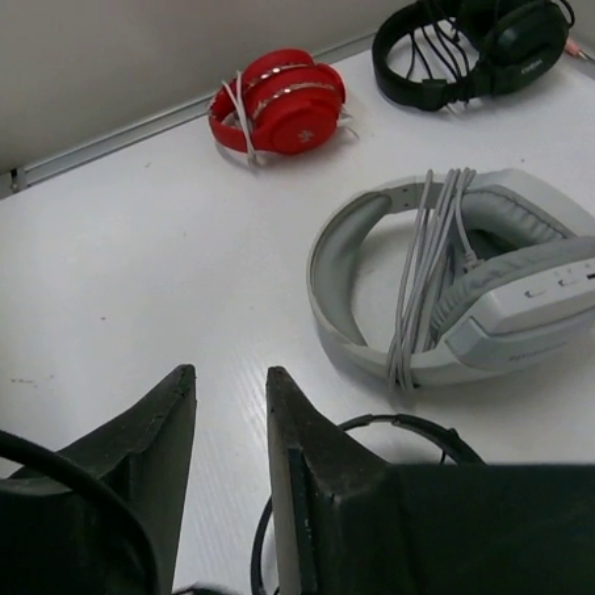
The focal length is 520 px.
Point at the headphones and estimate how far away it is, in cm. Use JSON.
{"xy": [519, 36], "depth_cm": 48.7}
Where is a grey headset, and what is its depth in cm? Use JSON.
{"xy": [545, 279], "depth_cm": 29.8}
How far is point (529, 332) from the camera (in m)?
0.303
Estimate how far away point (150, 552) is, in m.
0.085
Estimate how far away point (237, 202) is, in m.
0.521
